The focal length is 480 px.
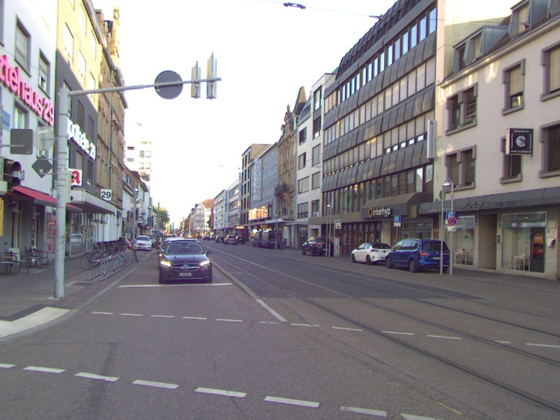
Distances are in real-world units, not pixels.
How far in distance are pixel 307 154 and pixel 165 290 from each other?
49883mm

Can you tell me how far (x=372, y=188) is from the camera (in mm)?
42181

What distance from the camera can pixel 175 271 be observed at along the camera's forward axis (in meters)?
15.0

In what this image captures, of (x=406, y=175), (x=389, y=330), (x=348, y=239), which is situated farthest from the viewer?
(x=348, y=239)

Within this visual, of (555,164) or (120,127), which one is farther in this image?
(120,127)

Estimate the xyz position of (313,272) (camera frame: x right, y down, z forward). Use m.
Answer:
(1.35, 2.53, 20.32)

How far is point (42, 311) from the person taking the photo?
9.17 m

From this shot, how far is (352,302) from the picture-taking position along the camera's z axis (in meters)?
11.7

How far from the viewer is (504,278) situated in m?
22.8

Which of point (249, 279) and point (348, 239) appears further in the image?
point (348, 239)

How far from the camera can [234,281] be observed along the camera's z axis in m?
15.4

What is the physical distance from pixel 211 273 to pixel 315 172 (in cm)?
4076

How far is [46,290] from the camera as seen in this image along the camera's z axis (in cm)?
1208

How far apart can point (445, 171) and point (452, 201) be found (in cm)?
448

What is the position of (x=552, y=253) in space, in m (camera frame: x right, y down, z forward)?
(11.93, 1.92, 23.28)

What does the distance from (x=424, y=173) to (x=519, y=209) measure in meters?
9.66

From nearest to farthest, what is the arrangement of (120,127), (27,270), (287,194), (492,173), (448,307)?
(448,307)
(27,270)
(492,173)
(120,127)
(287,194)

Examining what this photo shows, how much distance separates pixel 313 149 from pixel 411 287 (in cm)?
4514

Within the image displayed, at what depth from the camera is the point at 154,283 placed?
50.1ft

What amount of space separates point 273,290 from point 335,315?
396cm

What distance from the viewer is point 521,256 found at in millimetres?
25250

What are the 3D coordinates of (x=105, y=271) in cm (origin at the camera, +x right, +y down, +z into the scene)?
(-660, 223, 1732)

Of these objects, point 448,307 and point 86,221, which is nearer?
point 448,307
